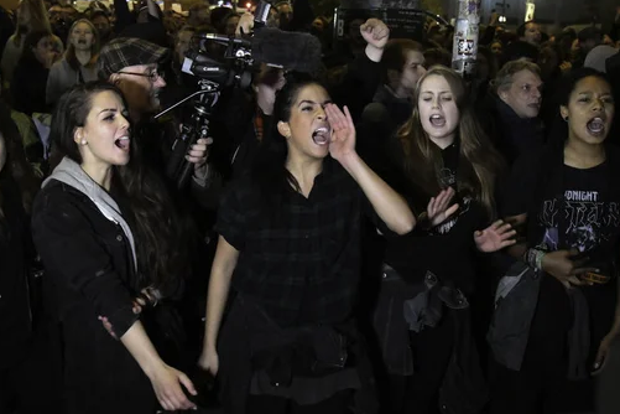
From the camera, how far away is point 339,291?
3.45 meters

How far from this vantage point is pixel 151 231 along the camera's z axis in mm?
3534

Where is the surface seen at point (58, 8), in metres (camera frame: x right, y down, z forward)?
(-4.09, -3.23, 13.38)

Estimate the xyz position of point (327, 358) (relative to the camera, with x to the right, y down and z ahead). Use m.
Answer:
(0.07, 0.62, 3.33)

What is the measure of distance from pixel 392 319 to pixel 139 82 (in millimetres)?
1953

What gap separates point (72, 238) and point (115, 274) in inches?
8.5

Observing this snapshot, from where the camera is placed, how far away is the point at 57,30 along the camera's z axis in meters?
11.6

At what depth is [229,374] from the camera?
3.47 m

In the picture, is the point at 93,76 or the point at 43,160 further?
the point at 93,76

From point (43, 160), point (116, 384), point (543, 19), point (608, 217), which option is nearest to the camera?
point (116, 384)

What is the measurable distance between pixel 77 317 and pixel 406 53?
3.51 metres

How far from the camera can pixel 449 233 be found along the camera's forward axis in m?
4.09

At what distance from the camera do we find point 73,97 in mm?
3473

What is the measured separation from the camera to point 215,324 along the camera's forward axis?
11.7 feet

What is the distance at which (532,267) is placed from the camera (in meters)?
4.21

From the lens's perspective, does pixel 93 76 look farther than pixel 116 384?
Yes

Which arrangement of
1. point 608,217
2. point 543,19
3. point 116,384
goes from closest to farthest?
point 116,384, point 608,217, point 543,19

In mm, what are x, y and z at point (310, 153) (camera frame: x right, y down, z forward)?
(0, -229, 3474)

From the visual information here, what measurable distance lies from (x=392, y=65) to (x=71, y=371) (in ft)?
11.5

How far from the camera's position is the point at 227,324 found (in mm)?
3550

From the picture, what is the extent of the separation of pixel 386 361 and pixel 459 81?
1565mm

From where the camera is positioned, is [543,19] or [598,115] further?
[543,19]

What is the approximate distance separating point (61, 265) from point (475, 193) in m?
2.23
